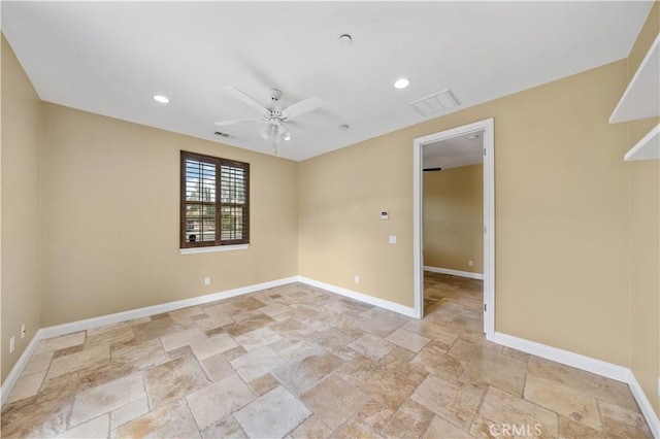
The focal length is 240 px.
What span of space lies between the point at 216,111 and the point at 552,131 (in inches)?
151

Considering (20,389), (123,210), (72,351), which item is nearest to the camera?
(20,389)

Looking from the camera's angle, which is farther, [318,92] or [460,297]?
[460,297]

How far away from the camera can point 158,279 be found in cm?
364

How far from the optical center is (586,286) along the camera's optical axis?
88.0 inches

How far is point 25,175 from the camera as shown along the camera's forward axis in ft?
7.81

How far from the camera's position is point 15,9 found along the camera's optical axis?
1.63 metres

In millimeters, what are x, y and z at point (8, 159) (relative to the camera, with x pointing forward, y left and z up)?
(2033, 2742, 515)

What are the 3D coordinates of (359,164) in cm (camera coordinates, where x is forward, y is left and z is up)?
(427, -53, 99)

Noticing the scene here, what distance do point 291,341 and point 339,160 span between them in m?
3.23

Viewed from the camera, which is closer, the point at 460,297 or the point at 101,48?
the point at 101,48

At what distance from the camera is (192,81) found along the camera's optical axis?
246cm

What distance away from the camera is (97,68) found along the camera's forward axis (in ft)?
7.38

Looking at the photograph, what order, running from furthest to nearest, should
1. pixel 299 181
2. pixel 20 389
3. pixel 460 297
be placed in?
pixel 299 181 > pixel 460 297 > pixel 20 389

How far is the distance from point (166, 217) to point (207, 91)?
7.07ft

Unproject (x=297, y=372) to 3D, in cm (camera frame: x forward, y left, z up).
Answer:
(222, 30, -143)

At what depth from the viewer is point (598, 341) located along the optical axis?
2.17 meters

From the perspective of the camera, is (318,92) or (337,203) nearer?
(318,92)

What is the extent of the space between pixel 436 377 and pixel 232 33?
334 cm

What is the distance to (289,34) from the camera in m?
1.84

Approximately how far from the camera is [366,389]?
6.58ft

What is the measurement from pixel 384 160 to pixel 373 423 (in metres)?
3.31

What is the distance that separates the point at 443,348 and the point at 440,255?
4153 millimetres
